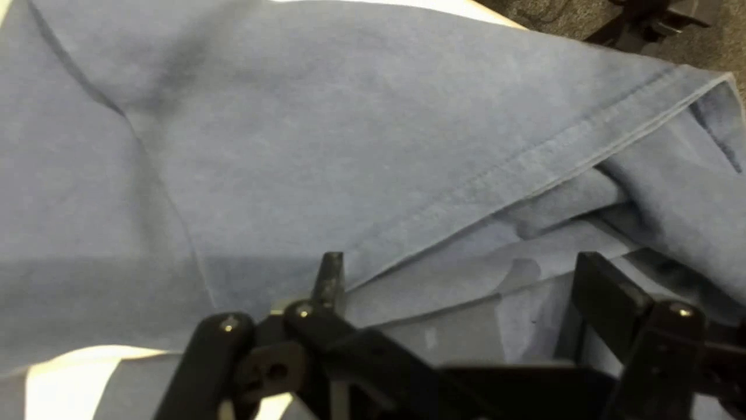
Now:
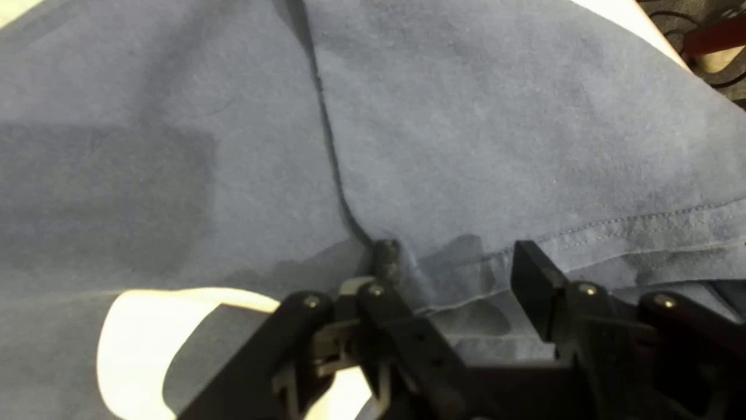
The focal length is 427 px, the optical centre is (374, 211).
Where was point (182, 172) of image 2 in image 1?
[53, 257]
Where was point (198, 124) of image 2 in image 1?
[53, 213]
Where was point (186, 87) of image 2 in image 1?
[34, 186]
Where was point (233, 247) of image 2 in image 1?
[114, 308]
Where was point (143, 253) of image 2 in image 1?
[40, 335]
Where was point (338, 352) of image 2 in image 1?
on the gripper
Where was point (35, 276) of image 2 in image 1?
out of view
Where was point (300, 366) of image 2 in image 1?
on the gripper
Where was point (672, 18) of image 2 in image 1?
out of view
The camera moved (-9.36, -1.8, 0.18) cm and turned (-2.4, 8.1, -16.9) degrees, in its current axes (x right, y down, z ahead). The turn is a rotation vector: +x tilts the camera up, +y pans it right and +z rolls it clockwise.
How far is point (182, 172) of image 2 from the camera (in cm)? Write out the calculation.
Match in image 1: (53, 257)
Lens distortion: small
Without the rotation = (53, 257) rotated by (2.4, -8.1, 16.9) degrees = (-50, 127)
Disparity in x = -50 − 182 = -232 px
Pixels from centre = -50 − 374 = -424 px
Depth = (focal length × move right − pixels from centre × move ahead) ÷ disparity = (427 × (-9.36) − (-424) × 0.18) ÷ (-232) = (-3996.72 − (-76.32)) ÷ (-232) = -3920.4 ÷ (-232) = 16.9 cm
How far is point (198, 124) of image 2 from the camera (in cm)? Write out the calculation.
Match in image 1: (53, 213)
Lens distortion: small
Without the rotation = (53, 213) rotated by (2.4, -8.1, 16.9) degrees = (-36, 79)
Disparity in x = -36 − 198 = -234 px
Pixels from centre = -36 − 374 = -410 px
Depth = (focal length × move right − pixels from centre × move ahead) ÷ disparity = (427 × (-9.36) − (-410) × 0.18) ÷ (-234) = (-3996.72 − (-73.8)) ÷ (-234) = -3922.92 ÷ (-234) = 16.8 cm
